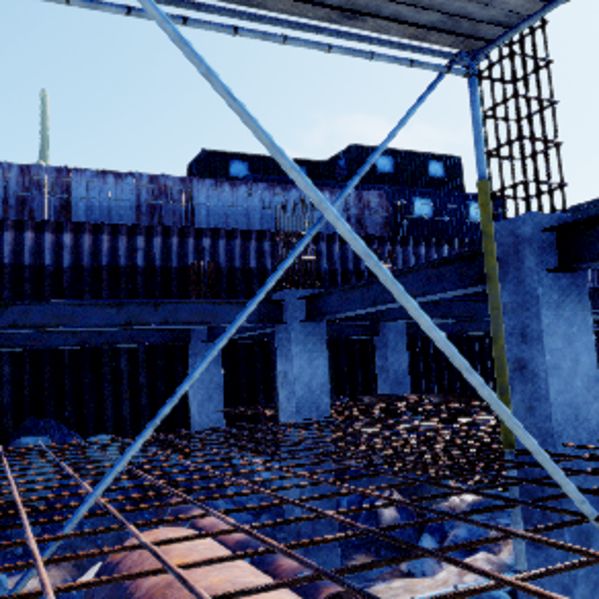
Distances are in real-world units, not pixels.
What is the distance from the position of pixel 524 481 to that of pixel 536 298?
6.72ft

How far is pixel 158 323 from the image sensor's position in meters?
9.48

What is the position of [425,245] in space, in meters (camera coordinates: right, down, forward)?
(4.57, -2.01, 23.59)

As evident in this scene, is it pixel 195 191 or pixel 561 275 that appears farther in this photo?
pixel 195 191

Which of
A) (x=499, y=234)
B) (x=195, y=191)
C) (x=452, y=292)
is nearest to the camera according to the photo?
(x=499, y=234)

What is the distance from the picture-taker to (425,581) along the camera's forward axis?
10.4 metres

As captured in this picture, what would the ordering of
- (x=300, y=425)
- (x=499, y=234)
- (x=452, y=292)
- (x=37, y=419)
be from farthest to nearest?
(x=37, y=419) > (x=300, y=425) > (x=452, y=292) > (x=499, y=234)

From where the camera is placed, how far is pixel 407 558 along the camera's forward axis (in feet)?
8.91

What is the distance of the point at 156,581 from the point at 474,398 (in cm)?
936

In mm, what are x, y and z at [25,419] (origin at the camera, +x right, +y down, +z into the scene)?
(-7088, 3076, 17173)

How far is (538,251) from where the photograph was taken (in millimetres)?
5650

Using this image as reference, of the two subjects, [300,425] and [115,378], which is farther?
[115,378]

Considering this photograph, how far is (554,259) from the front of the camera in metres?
5.72

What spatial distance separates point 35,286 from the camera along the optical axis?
17.8 m

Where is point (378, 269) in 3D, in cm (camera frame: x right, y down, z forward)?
(32, -13, 267)

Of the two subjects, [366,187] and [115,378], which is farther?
[366,187]

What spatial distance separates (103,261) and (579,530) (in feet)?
50.7

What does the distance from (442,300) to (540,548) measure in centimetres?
646

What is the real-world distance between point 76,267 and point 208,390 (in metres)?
6.31

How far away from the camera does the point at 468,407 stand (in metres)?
10.6

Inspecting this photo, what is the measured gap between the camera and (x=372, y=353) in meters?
22.1

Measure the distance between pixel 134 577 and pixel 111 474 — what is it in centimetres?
105

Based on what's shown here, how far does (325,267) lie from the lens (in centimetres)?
2154
